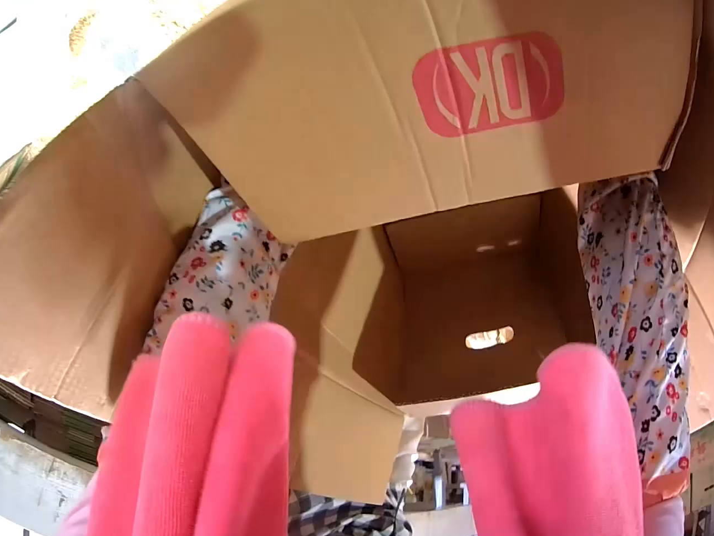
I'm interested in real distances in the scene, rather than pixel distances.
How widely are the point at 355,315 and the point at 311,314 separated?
96 millimetres

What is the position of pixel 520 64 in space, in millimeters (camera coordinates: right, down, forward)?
(74, -87, 118)

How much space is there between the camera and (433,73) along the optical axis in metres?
0.128

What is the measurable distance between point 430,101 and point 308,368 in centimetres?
32.3

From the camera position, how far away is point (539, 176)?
17.1cm

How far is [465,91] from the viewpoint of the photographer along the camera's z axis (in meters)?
0.134

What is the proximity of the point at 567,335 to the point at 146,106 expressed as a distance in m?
0.691

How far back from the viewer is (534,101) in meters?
0.133

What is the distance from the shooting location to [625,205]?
22.1cm

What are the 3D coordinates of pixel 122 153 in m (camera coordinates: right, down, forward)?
(-0.128, -0.062, 0.147)

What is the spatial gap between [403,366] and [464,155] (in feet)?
1.667

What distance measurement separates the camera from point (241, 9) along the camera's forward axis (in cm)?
10.0

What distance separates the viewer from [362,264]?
20.95 inches

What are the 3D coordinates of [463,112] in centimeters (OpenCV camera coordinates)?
(5.1, -7.2, 14.4)

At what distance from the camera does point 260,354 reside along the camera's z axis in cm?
13.2

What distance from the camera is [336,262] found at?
0.474 meters
